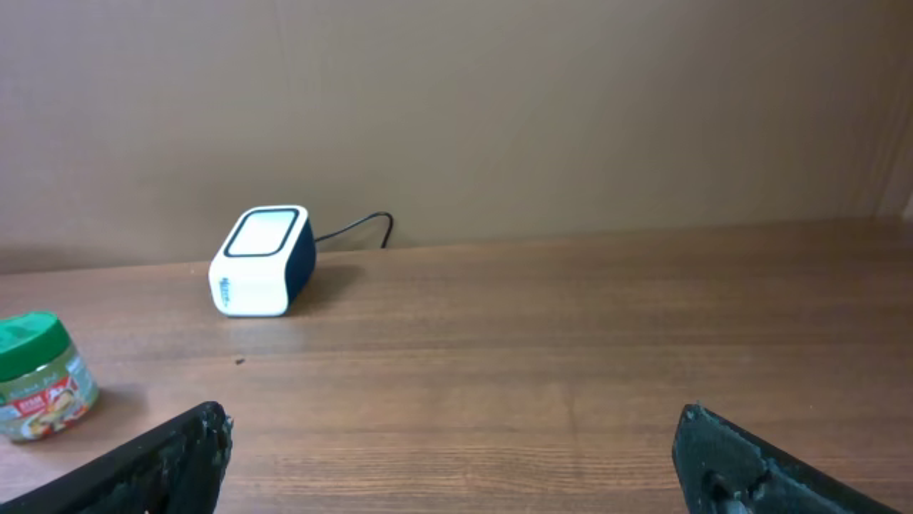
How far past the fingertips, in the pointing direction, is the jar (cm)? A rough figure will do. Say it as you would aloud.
Twenty-one centimetres
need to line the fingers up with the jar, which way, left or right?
Left
